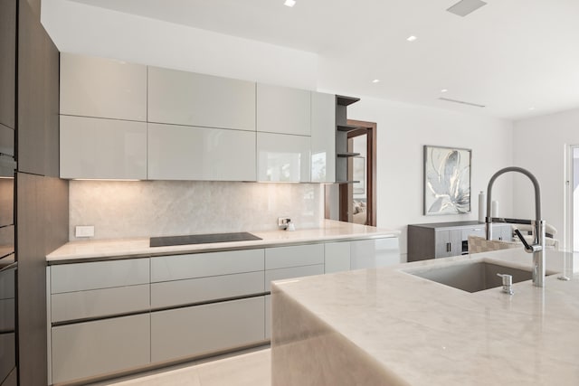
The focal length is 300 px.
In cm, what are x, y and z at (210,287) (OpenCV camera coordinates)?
(-60, 71, 230)

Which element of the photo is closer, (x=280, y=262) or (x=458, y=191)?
(x=280, y=262)

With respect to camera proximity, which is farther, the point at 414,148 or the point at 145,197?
the point at 414,148

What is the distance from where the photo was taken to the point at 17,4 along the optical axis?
148cm

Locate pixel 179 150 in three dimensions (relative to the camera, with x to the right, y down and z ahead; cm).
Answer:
(-90, -35, 249)

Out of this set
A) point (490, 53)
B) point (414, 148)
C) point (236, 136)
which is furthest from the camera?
point (414, 148)

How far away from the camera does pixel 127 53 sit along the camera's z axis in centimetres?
261

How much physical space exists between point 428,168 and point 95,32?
16.3 feet

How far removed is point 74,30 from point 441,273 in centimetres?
317

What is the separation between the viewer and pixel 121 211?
8.41 ft

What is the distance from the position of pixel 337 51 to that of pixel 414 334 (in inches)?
124

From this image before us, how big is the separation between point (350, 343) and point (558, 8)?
3199 mm

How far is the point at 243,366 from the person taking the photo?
2271mm

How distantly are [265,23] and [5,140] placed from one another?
2.16 meters

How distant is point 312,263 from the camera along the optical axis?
2672 mm

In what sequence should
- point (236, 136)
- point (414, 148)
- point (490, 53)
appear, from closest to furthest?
point (236, 136) → point (490, 53) → point (414, 148)

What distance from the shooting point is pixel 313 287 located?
1145 millimetres

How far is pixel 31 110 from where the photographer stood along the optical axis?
65.1 inches

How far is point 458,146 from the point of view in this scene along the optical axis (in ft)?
18.5

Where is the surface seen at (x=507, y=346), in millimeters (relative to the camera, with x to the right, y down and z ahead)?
(508, 359, 707)

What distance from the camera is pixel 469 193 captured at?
5.69 meters

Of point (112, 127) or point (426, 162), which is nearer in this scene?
point (112, 127)

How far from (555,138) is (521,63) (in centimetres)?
314
